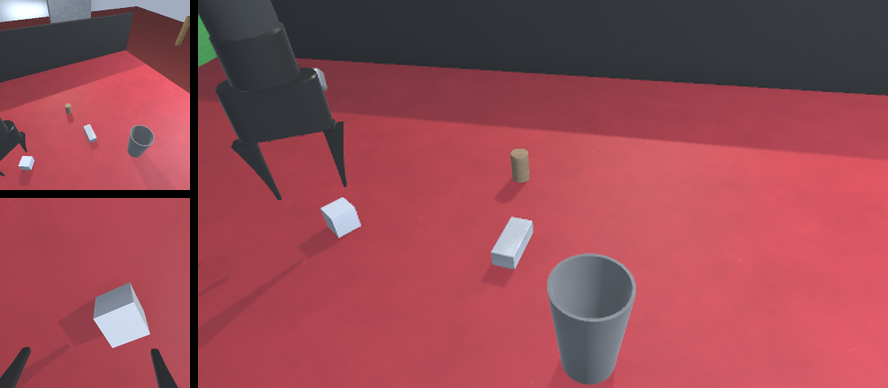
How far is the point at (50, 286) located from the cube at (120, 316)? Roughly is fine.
roughly 65 mm
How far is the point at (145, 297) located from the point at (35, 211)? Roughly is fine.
roughly 105 mm
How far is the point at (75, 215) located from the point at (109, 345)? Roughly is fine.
roughly 122 mm
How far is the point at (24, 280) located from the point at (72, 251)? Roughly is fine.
roughly 48 mm
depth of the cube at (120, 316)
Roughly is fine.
roughly 142 mm
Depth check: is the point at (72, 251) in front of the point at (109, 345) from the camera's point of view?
yep
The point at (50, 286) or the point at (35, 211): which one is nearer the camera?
the point at (35, 211)
